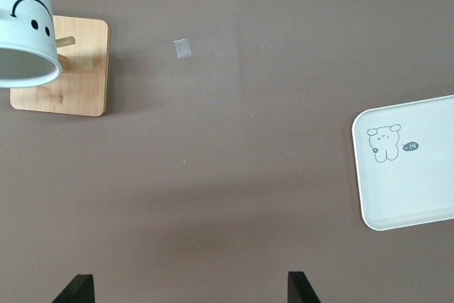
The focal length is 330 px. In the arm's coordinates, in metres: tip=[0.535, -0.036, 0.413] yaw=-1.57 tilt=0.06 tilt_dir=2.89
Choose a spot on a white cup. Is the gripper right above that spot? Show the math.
White cup: pixel (2, 47)
Going straight down, the gripper lands at: (211, 156)
Gap right in the image ≈ -0.164 m
Gap up in the image ≈ 0.139 m
Image right, in the arm's axes = (cos(yaw), sin(yaw)) = (cos(-1.57), sin(-1.57)) = (0.001, -1.000)
Image up, in the arm's axes = (-sin(yaw), cos(yaw)) = (1.000, 0.001)
Move = gap right · image right + gap up · image up = -0.164 · (0.001, -1.000) + 0.139 · (1.000, 0.001) = (0.139, 0.164) m
Goal = tip + move = (0.535, -0.036) + (0.139, 0.164) = (0.674, 0.128) m
Length of the move = √(0.139² + 0.164²) = 0.215 m
Lined up (within 0.02 m)? 0.215 ≥ 0.02, so no
